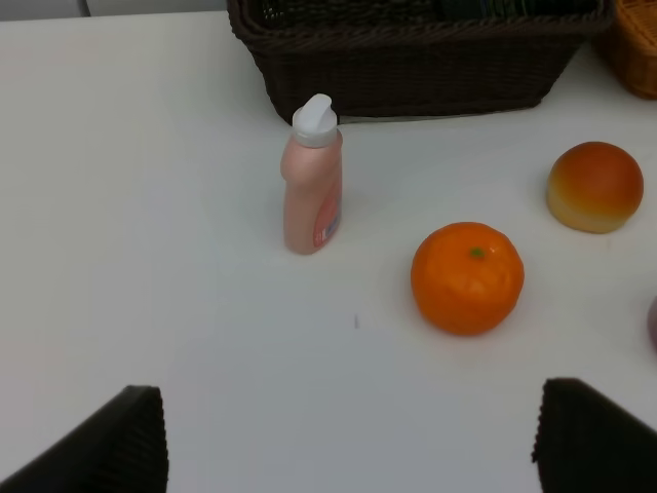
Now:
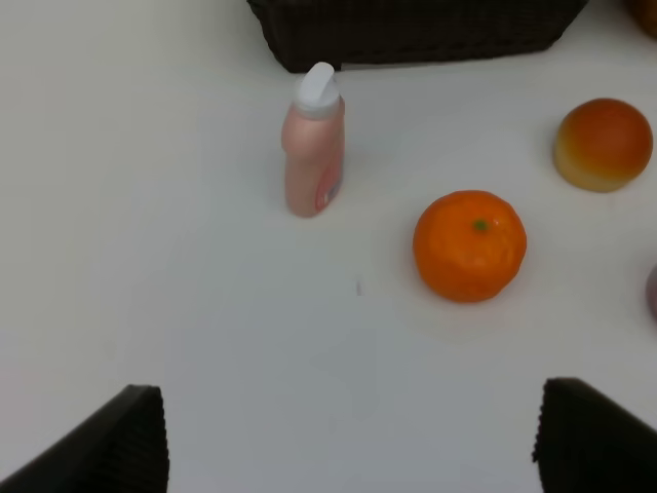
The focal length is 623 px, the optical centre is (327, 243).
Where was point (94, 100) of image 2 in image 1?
[102, 147]
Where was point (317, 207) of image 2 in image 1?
[315, 244]
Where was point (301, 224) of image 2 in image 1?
[299, 260]
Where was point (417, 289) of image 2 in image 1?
[416, 322]
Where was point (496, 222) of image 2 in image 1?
[492, 250]
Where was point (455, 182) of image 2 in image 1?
[451, 223]
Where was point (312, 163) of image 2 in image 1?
[310, 193]
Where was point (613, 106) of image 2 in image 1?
[603, 146]
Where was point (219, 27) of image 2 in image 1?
[224, 86]
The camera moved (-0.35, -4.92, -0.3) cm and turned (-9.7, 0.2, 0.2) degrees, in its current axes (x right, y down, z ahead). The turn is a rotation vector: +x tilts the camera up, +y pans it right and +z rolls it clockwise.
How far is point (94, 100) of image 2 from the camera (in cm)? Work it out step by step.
Match in image 1: (102, 147)
Lens distortion: small
With the camera's turn undone = (102, 147) rotated by (9.7, -0.2, -0.2) degrees = (90, 36)
Parallax in y = 36 - 100 = -64 px
Pixels from centre = 36 - 243 = -207 px
Depth = (focal length × move down - pixels from centre × move ahead) / parallax = (623 × (-4.92) - (-207) × (-0.3)) / (-64) = (-3065.16 - 62.1) / (-64) = -3127.26 / (-64) = 48.9 cm
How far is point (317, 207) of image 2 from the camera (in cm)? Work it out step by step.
Match in image 1: (315, 244)
Lens distortion: small
With the camera's turn undone = (315, 244) rotated by (9.7, -0.2, -0.2) degrees = (312, 138)
Parallax in y = 138 - 207 = -69 px
Pixels from centre = 138 - 243 = -105 px
Depth = (focal length × move down - pixels from centre × move ahead) / parallax = (623 × (-4.92) - (-105) × (-0.3)) / (-69) = (-3065.16 - 31.5) / (-69) = -3096.66 / (-69) = 44.9 cm
